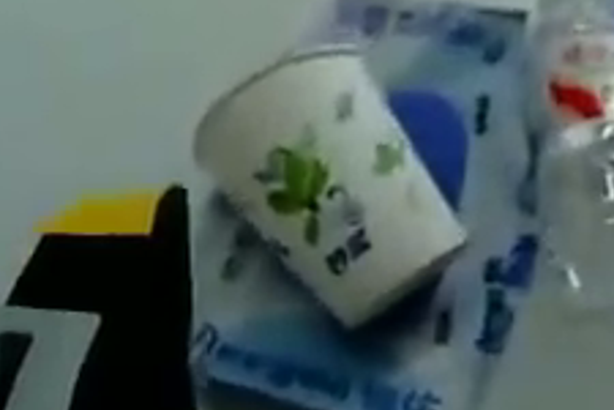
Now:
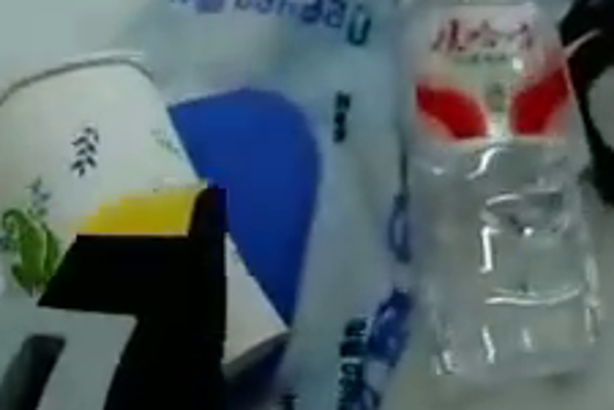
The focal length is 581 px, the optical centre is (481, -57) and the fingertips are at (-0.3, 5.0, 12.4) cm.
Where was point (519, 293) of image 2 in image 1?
out of view
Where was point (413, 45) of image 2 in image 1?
[542, 61]
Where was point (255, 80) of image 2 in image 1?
[414, 84]
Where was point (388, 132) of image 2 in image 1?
[518, 126]
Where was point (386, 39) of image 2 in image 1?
[515, 59]
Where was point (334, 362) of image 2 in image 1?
[480, 288]
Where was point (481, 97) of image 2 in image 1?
[599, 97]
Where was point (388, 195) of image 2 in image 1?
[519, 169]
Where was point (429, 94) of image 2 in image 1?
[561, 93]
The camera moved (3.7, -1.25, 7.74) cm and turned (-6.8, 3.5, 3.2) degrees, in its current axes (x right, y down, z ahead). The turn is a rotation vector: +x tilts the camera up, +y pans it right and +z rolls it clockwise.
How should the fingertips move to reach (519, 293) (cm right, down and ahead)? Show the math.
Match in image 1: out of view, so can't triangulate
Depth by eye ≈ 13.0 cm
Right of the camera ≈ 1.0 cm
Down from the camera ≈ 9.0 cm
From the fingertips = (right, down, depth) - fingertips = (1.0, 9.0, 13.0) - (-0.3, 5.0, 12.4) = (1.3, 4.0, 0.6) cm
Is that point where the fingertips would close? no
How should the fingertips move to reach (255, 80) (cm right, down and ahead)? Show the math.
Match in image 1: (414, 84)
Lens distortion: too large to triangulate
Depth by eye ≈ 19.7 cm
Right of the camera ≈ -8.3 cm
Down from the camera ≈ 5.0 cm
From the fingertips = (right, down, depth) - fingertips = (-8.3, 5.0, 19.7) - (-0.3, 5.0, 12.4) = (-8.0, 0.0, 7.3) cm
Is that point where the fingertips would close? no
